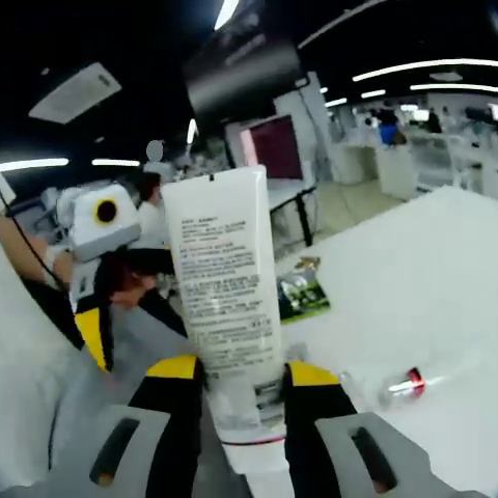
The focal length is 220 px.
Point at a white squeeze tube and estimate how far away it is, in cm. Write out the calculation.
Pixel: (217, 213)
Opposite edges: (186, 326), (278, 317)
Apparent span = sqrt((278 - 186)^2 + (326 - 317)^2) = 92 px
Physical span ≈ 4.3 cm
Depth = focal length * physical span / apparent span = 220 * 4.3 / 92 = 10.3 cm
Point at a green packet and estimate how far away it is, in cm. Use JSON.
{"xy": [303, 300], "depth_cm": 42.2}
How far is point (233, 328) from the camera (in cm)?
9.6
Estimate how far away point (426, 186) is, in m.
1.30
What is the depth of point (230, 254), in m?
0.10
